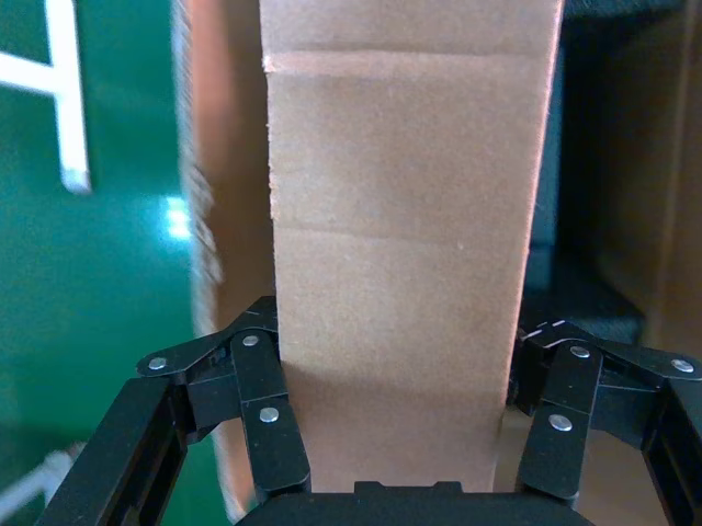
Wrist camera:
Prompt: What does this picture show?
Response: It shows a close view of a black gripper with its fingers on either side of a brown cardboard piece, next to a green surface.

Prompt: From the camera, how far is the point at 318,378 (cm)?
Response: 12.0

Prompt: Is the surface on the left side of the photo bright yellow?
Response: No, it's green.

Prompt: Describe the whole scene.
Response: A black two-fingered gripper reaches in from the bottom edge, with a plain brown cardboard piece between its fingers. On the left is a shiny green surface with white shapes on it, and on the right there is more cardboard around a dark, shadowed area.

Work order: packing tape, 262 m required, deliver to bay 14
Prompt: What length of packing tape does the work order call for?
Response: The work order calls for 262 m of packing tape.

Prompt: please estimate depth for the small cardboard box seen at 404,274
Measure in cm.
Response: 10.7

